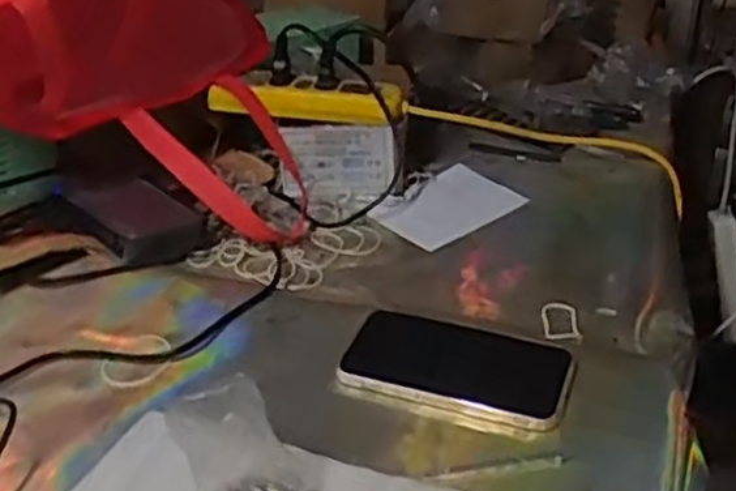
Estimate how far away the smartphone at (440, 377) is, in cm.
57.8
